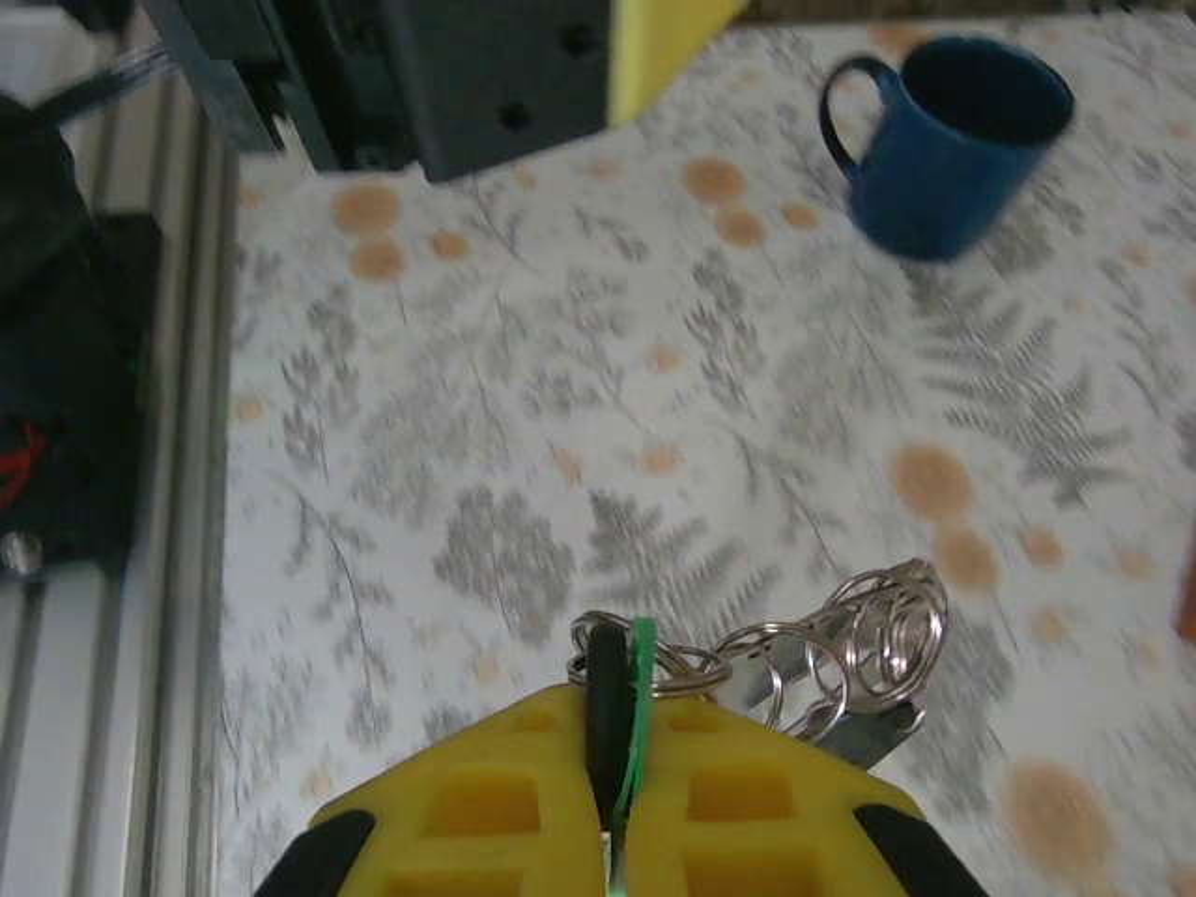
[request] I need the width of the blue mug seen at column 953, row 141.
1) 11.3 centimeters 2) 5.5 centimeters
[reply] 1
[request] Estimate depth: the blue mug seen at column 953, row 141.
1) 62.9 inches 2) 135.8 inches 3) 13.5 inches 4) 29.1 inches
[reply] 3
